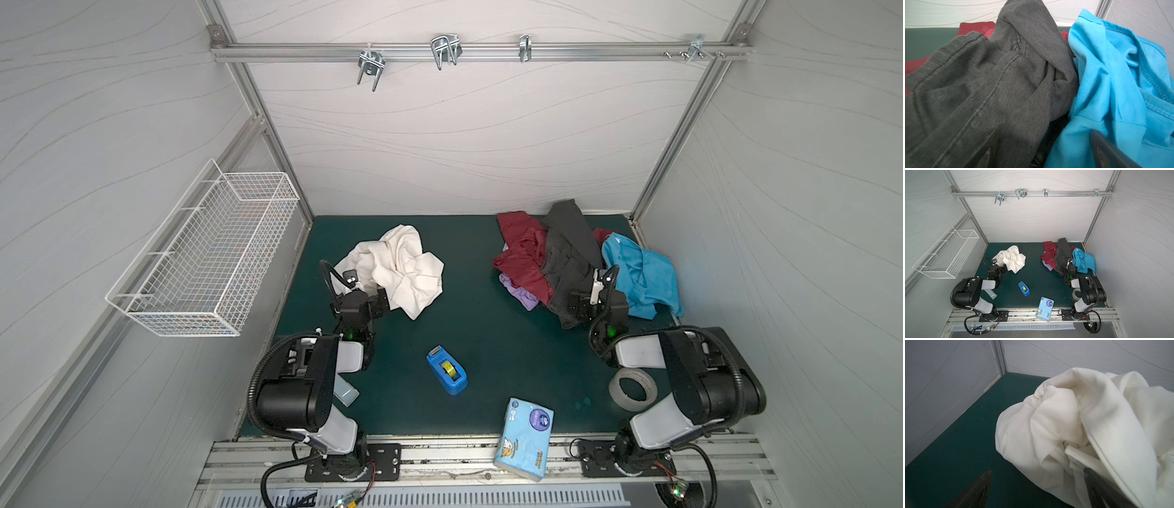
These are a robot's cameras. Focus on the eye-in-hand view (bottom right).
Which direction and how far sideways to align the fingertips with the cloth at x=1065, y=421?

right: 3.5 cm

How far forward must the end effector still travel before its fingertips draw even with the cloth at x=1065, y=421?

~4.6 cm

